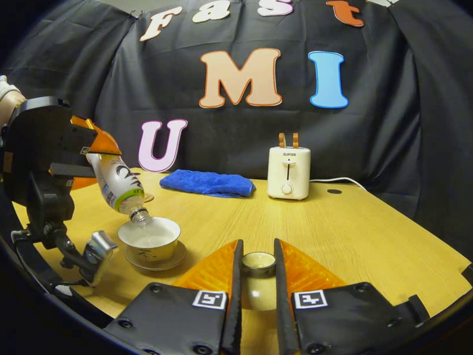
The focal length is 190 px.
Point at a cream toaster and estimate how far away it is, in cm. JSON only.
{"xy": [288, 172], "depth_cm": 57.5}
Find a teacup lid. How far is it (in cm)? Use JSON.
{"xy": [258, 263], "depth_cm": 11.8}
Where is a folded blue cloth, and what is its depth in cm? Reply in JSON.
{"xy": [208, 183], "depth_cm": 64.2}
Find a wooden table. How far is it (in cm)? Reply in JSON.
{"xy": [363, 238], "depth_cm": 31.6}
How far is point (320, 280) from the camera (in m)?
0.085
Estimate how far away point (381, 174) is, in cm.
79.0
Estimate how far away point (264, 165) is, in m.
0.909
